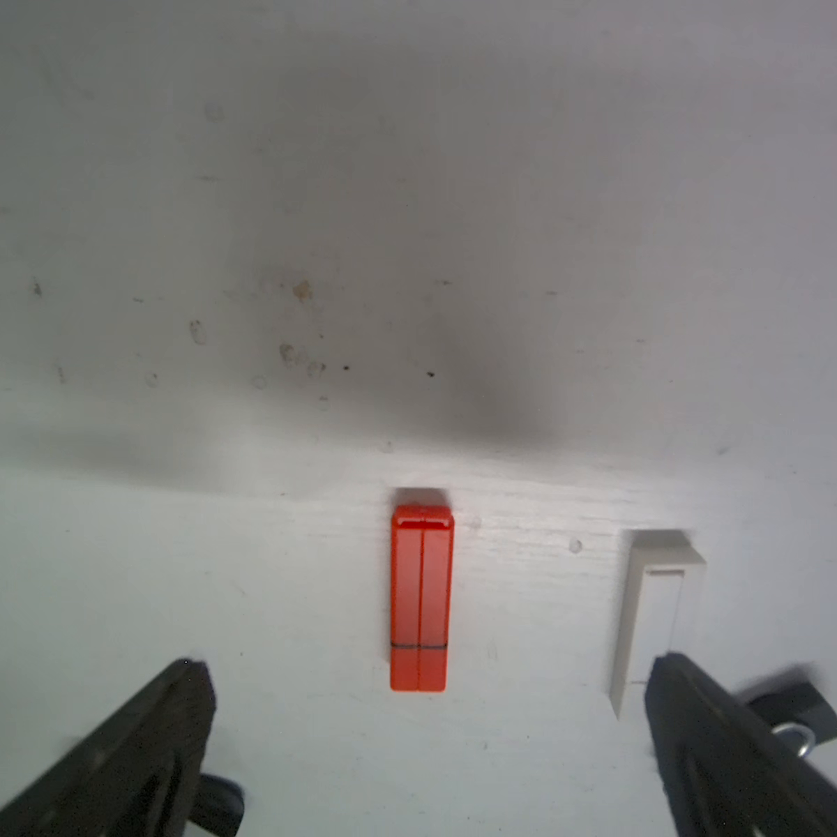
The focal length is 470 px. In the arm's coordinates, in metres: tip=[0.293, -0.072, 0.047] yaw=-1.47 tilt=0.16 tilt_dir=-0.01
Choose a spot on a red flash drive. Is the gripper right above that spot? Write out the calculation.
Red flash drive: pixel (424, 524)
Where the gripper would land: (434, 570)
Offset right in the image ~ -0.002 m
Offset up in the image ~ 0.012 m
Image right, in the arm's axes = (cos(yaw), sin(yaw)) = (cos(-1.47), sin(-1.47)) = (0.101, -0.995)
Image up, in the arm's axes = (-sin(yaw), cos(yaw)) = (0.995, 0.101)
Move = offset right * image right + offset up * image up = -0.002 * (0.101, -0.995) + 0.012 * (0.995, 0.101) = (0.012, 0.003) m
New position = tip + move = (0.293, -0.072) + (0.012, 0.003) = (0.305, -0.069) m
Distance to move = sqrt(0.012**2 + 0.003**2) = 0.012 m
Lined up (within 0.02 m)? 0.012 < 0.02, so yes
